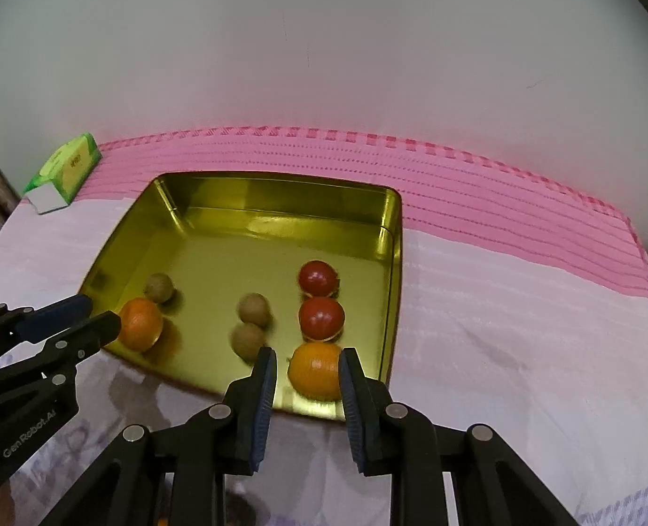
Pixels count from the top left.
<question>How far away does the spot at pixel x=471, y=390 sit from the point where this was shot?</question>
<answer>17.7 cm.</answer>
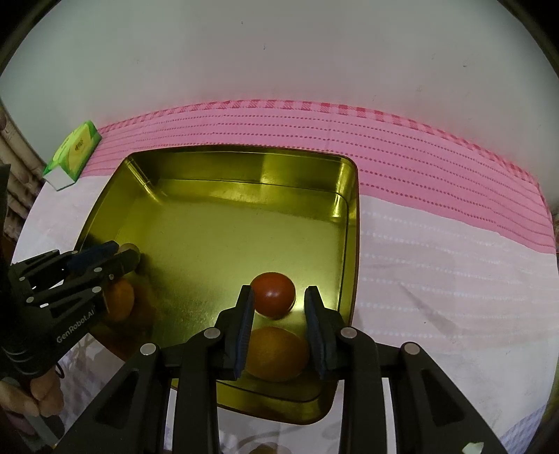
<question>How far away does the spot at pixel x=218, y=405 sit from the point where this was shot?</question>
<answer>8.1 cm.</answer>
